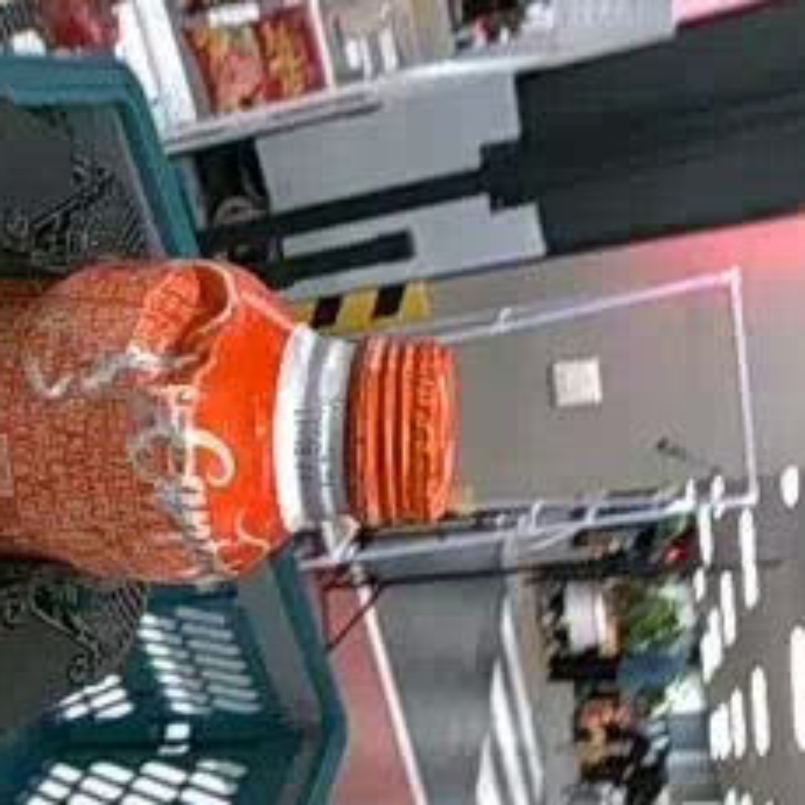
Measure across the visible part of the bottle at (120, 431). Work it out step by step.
Actual size ~ 5.6 cm
Opposite edges: (120, 264), (120, 575)
Apparent size = 575 - 264 = 311 px
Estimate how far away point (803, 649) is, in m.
4.679
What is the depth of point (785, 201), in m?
1.301
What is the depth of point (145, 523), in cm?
12.6
